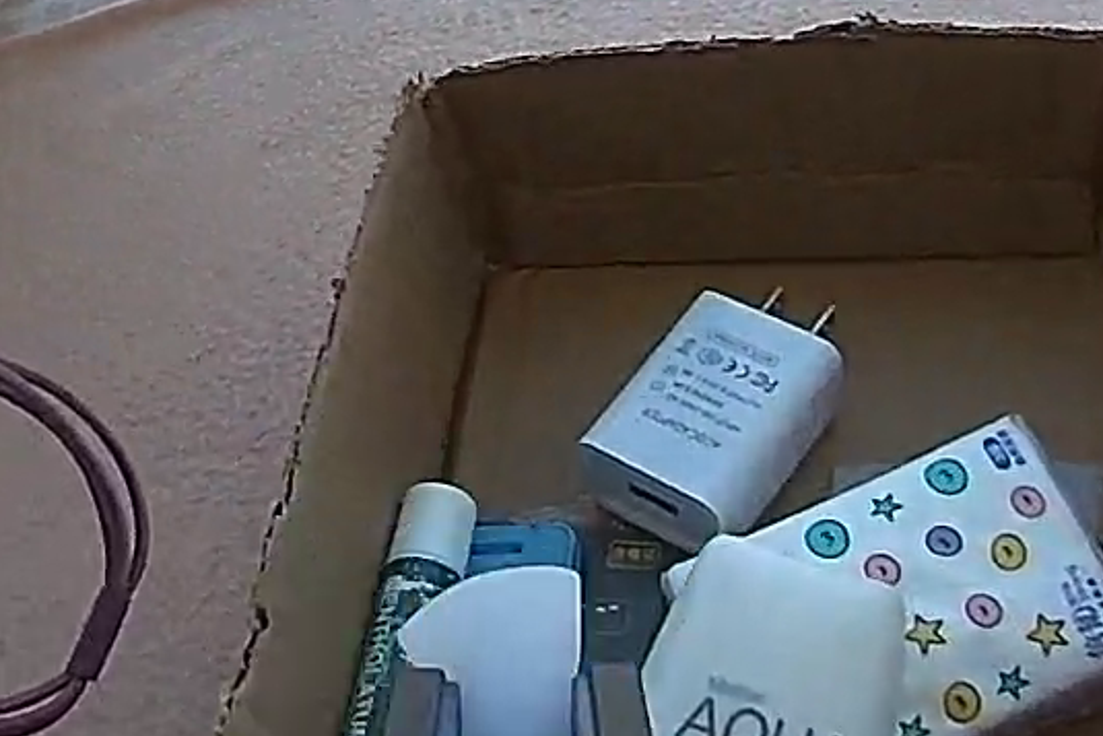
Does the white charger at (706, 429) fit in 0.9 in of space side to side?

No

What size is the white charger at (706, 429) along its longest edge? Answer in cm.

5.2 cm

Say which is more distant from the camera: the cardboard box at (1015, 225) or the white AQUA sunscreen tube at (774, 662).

The cardboard box

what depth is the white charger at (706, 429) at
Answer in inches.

9.7 in

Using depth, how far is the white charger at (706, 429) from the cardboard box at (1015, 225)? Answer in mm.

98 mm

